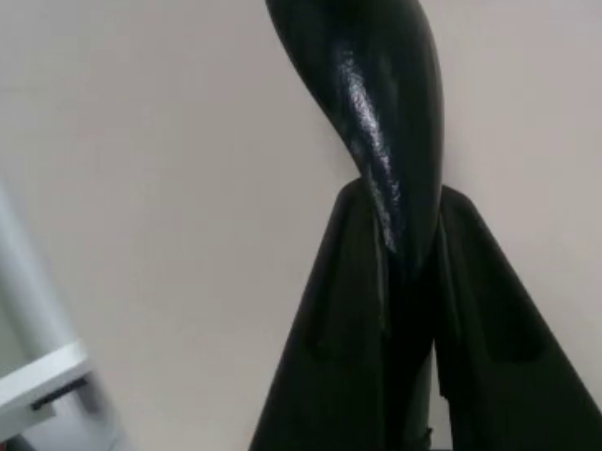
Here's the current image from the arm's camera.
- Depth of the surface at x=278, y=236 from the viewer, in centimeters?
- approx. 19.3 cm
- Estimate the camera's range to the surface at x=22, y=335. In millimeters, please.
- approx. 566 mm
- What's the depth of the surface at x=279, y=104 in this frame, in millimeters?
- approx. 203 mm
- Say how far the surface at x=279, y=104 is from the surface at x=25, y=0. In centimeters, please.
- approx. 9.4 cm
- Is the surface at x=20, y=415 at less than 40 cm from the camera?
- nope
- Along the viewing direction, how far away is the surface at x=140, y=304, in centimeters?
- approx. 18.2 cm
